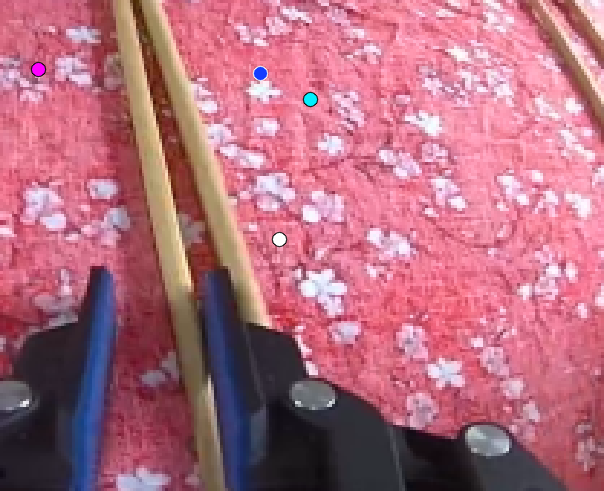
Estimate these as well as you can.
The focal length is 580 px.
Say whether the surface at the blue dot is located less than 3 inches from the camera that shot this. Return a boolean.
false
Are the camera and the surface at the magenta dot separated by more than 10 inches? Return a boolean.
false
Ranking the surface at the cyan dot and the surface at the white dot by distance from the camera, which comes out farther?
Probably the surface at the cyan dot.
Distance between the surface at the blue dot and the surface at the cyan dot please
0.7 inches
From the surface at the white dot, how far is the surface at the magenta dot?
Approximately 3.5 inches.
